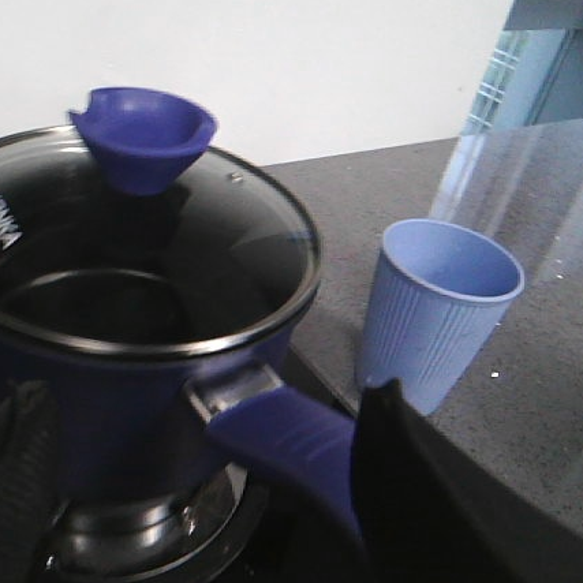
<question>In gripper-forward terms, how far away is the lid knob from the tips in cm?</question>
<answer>17.6 centimetres</answer>
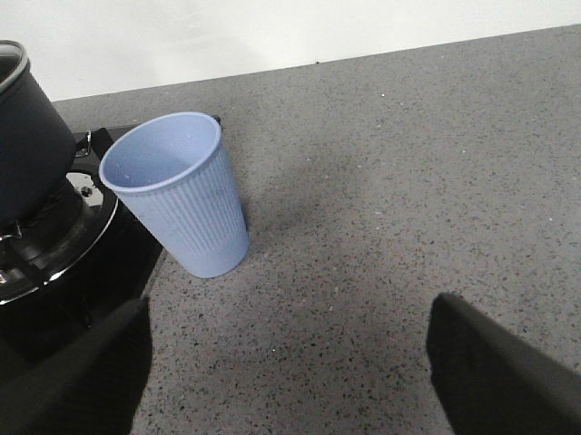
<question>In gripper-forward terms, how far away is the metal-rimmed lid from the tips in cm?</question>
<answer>27.8 centimetres</answer>
